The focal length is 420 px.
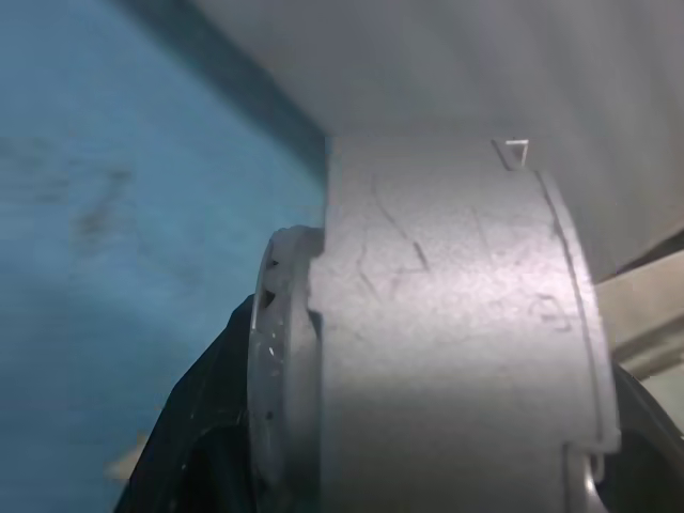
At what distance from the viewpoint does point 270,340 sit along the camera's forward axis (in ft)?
0.21

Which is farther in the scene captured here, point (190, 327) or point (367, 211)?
point (190, 327)

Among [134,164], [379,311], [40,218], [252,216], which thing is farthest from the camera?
[252,216]

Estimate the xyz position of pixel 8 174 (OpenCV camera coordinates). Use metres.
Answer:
(-0.132, -0.035, 0.163)

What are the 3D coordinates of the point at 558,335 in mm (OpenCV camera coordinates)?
(30, 10, 59)

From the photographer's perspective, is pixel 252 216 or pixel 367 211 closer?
pixel 367 211

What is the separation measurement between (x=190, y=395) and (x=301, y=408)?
20 mm

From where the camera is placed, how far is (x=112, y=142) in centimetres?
22.4

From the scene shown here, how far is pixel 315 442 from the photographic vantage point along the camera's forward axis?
6.1cm

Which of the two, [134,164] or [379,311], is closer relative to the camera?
[379,311]

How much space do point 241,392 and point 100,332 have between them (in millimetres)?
108

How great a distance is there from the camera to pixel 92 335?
0.15 meters

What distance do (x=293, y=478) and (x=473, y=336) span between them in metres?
0.03

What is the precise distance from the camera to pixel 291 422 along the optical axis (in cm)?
6.1

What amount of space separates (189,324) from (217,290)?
0.03 meters

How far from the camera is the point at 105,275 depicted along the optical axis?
168 mm

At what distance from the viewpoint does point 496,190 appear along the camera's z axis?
0.220 ft

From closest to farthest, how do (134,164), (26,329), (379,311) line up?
(379,311) → (26,329) → (134,164)

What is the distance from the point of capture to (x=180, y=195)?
241mm

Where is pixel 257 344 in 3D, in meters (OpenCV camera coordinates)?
(-0.013, 0.013, 0.066)

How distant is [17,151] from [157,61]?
19.0 cm

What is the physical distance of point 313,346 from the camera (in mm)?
62

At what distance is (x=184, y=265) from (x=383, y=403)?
0.564 feet
